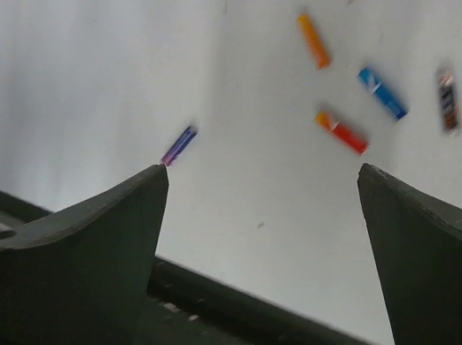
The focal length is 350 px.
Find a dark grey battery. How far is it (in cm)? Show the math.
Location: (445, 79)
Edges: (444, 67), (452, 134)
Span in the image = √((452 - 444)² + (134 - 67)²) = 67 px
Physical span ≈ 4.5 cm
Distance = focal length × physical span / span in the image = 350 × 4.5 / 67 = 23.5 cm
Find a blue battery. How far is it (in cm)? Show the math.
Location: (369, 77)
Edges: (361, 70), (404, 116)
Span in the image = √((404 - 361)² + (116 - 70)²) = 63 px
Physical span ≈ 4.3 cm
Distance = focal length × physical span / span in the image = 350 × 4.3 / 63 = 23.9 cm
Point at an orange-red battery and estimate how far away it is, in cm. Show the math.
Location: (325, 119)
Edges: (317, 114), (365, 148)
Span in the image = √((365 - 317)² + (148 - 114)²) = 59 px
Physical span ≈ 4.4 cm
Distance = focal length × physical span / span in the image = 350 × 4.4 / 59 = 26.1 cm
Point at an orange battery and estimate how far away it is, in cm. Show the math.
Location: (317, 49)
Edges: (301, 14), (325, 67)
Span in the image = √((325 - 301)² + (67 - 14)²) = 58 px
Physical span ≈ 4.4 cm
Distance = focal length × physical span / span in the image = 350 × 4.4 / 58 = 26.6 cm
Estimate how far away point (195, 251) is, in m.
0.314
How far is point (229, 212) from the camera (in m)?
0.299
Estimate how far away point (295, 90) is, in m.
0.271
